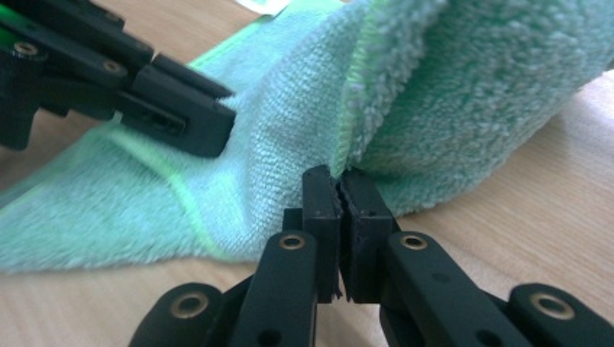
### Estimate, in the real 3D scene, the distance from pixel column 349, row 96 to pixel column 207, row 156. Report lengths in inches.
about 3.1 in

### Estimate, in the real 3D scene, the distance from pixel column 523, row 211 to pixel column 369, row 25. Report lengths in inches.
about 3.9 in

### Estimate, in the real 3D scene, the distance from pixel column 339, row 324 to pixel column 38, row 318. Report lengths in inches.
about 4.5 in

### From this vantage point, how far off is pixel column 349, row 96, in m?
about 0.078 m

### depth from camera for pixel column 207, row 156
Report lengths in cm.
about 13.5 cm

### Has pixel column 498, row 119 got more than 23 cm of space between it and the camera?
no

